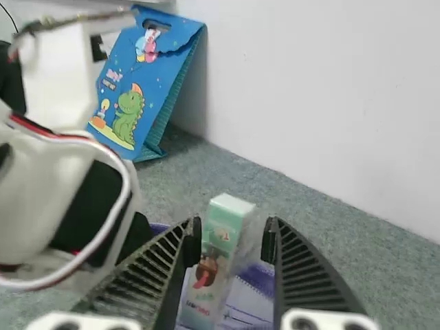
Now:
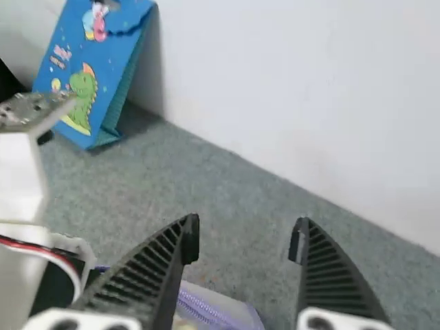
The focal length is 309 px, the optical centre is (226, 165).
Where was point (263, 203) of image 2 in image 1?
[314, 222]
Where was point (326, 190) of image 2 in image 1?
[388, 209]
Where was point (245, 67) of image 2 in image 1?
[295, 76]
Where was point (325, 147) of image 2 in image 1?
[386, 158]
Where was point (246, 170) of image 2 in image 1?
[293, 189]
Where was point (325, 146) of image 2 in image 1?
[386, 157]
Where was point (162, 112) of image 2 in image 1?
[205, 134]
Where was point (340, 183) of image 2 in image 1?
[405, 201]
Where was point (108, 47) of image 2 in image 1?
[158, 67]
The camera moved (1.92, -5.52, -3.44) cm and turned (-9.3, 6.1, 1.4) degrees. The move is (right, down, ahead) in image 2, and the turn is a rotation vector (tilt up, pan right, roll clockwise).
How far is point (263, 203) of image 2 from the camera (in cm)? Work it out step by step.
Match in image 1: (314, 222)
Lens distortion: small
Corrected for the turn = (314, 222) rotated by (9.3, -6.1, -1.4) degrees = (279, 169)
Shift in y = 169 - 203 = -34 px
Pixels from centre = 169 - 165 = 4 px
Depth = (focal length * move down - pixels from centre * move ahead) / shift = (309 * (-5.52) - 4 * (-3.44)) / (-34) = (-1705.68 - (-13.76)) / (-34) = -1691.92 / (-34) = 49.8 cm
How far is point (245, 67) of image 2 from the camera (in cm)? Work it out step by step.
Match in image 1: (295, 76)
Lens distortion: small
Corrected for the turn = (295, 76) rotated by (9.3, -6.1, -1.4) degrees = (261, 19)
Shift in y = 19 - 67 = -48 px
Pixels from centre = 19 - 165 = -146 px
Depth = (focal length * move down - pixels from centre * move ahead) / shift = (309 * (-5.52) - (-146) * (-3.44)) / (-48) = (-1705.68 - 502.24) / (-48) = -2207.92 / (-48) = 46.0 cm
